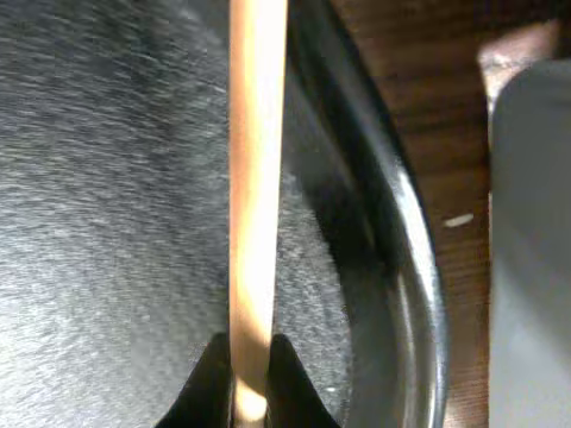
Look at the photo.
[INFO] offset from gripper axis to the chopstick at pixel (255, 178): 0.2 cm right / 5.0 cm up
